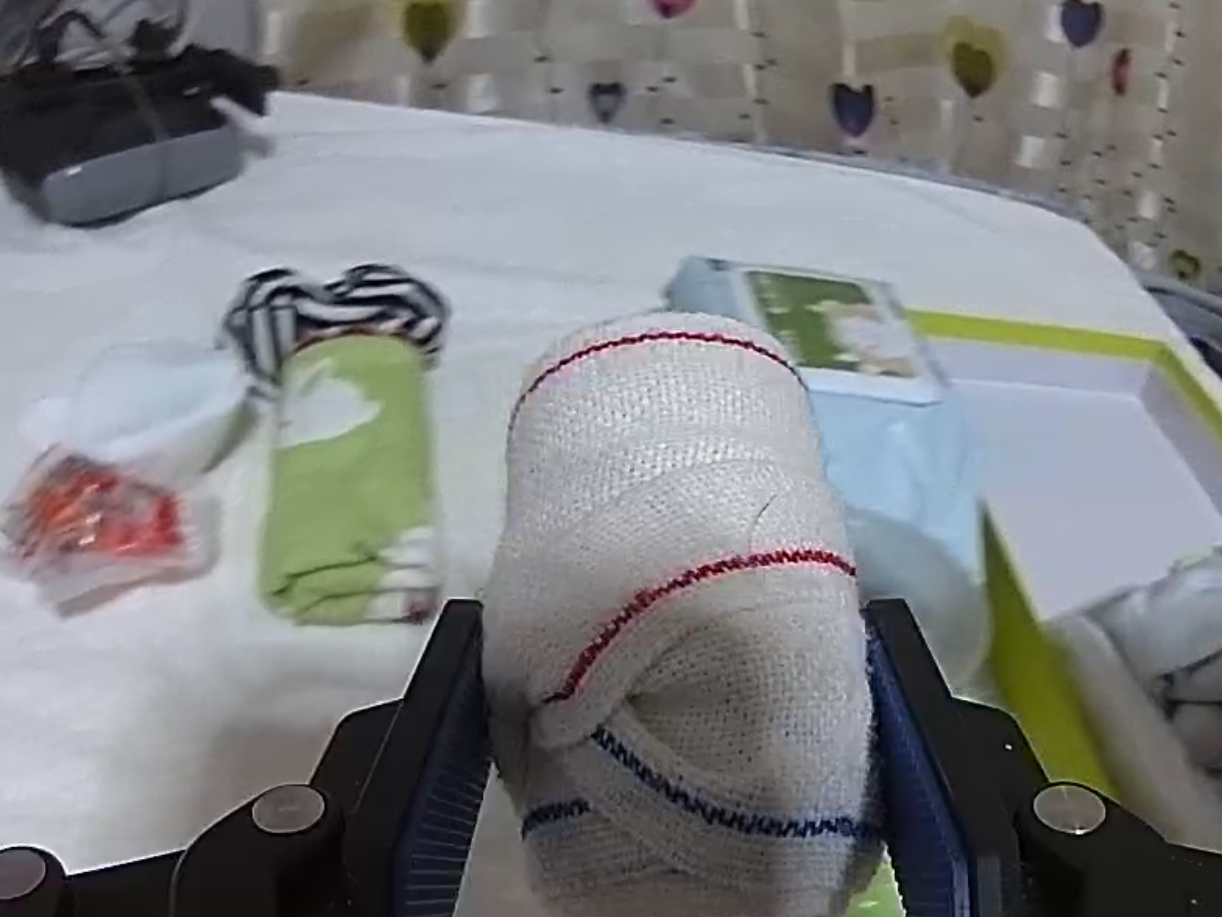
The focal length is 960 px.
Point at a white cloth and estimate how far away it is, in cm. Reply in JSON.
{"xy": [675, 677], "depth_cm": 9.0}
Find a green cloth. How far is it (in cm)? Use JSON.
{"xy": [346, 551], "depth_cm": 26.2}
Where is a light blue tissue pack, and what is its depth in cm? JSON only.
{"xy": [892, 431], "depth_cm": 29.2}
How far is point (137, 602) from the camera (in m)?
0.261
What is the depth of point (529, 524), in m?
0.109
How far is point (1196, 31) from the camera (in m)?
0.809
